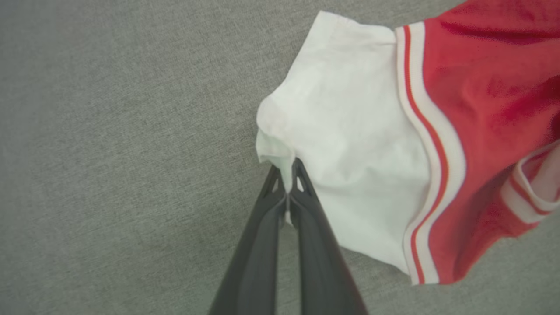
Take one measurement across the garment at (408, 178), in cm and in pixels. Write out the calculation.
True size ≈ 15.3 cm
Opposite edges: (408, 25), (408, 273)
Size in pixels = 273 − 25 = 248 px
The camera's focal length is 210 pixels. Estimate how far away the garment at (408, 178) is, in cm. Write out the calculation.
Distance = focal length × true size ÷ size in pixels = 210 × 15.3 ÷ 248 = 13.0 cm
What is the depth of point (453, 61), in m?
0.128
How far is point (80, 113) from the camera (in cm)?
13.1
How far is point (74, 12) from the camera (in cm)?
13.9
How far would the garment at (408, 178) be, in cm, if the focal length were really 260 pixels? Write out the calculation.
Distance = focal length × true size ÷ size in pixels = 260 × 15.3 ÷ 248 = 16.0 cm
